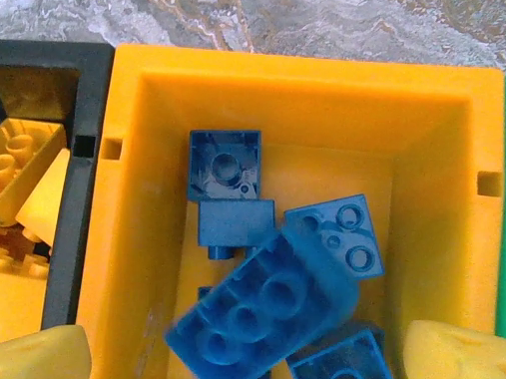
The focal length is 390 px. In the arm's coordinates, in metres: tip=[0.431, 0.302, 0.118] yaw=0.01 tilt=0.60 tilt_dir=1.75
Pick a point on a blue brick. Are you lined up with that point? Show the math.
Blue brick: at (225, 165)
Spot straight below the gripper: (259, 317)
Error right in the picture: about -0.016 m
Error up in the picture: about 0.060 m
Picture right, in the arm's axes = (cos(yaw), sin(yaw)) = (cos(0.01), sin(0.01)) = (1.000, 0.010)
Picture up, in the arm's axes = (-sin(yaw), cos(yaw)) = (-0.010, 1.000)
Move = error right * picture right + error up * picture up = -0.016 * (1.000, 0.010) + 0.060 * (-0.010, 1.000) = (-0.017, 0.060) m
Target = tip + move = (0.431, 0.302) + (-0.017, 0.060) = (0.414, 0.362) m
Length of the move = sqrt((-0.017)^2 + 0.060^2) = 0.062 m
Lined up (within 0.02 m)? 0.062 >= 0.02, so no
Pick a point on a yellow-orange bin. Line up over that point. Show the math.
Yellow-orange bin: at (404, 135)
Spot straight below the gripper: (259, 317)
Error right in the picture: about 0.057 m
Error up in the picture: about 0.065 m
Picture right, in the arm's axes = (cos(yaw), sin(yaw)) = (cos(0.01), sin(0.01)) = (1.000, 0.010)
Picture up, in the arm's axes = (-sin(yaw), cos(yaw)) = (-0.010, 1.000)
Move = error right * picture right + error up * picture up = 0.057 * (1.000, 0.010) + 0.065 * (-0.010, 1.000) = (0.056, 0.066) m
Target = tip + move = (0.431, 0.302) + (0.056, 0.066) = (0.487, 0.368) m
Length of the move = sqrt(0.056^2 + 0.066^2) = 0.087 m
Lined up to begin with (within 0.02 m)? 0.087 >= 0.02, so no
